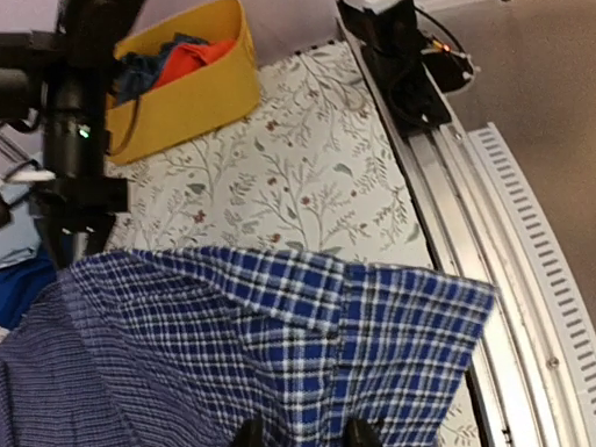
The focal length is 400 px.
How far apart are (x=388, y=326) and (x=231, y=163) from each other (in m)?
0.471

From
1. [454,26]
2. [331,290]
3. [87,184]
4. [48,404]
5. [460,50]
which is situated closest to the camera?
[331,290]

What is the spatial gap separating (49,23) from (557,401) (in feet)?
2.849

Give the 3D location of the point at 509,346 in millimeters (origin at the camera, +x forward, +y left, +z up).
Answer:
(318, -195, -113)

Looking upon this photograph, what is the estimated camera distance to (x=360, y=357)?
0.273ft

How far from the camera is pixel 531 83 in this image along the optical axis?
450mm

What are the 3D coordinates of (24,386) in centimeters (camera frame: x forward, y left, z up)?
(44.6, 39.7, -23.1)

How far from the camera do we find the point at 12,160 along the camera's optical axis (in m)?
0.725

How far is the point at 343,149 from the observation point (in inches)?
19.10

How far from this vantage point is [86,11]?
0.225 m

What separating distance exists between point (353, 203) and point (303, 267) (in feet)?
1.210

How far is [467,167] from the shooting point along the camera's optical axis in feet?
1.372

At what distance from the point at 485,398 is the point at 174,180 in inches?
18.75

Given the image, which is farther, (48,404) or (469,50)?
(469,50)

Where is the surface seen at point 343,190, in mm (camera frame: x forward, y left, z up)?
(456, -52, 38)

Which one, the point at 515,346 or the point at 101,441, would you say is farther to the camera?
the point at 101,441

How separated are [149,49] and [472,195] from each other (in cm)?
57.7

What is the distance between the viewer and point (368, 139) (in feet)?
1.580

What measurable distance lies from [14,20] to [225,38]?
387 millimetres

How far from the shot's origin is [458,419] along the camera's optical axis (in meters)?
0.301

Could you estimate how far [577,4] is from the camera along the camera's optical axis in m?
0.503

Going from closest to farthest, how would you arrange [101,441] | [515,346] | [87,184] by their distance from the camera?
[87,184]
[515,346]
[101,441]

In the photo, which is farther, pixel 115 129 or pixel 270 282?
pixel 115 129
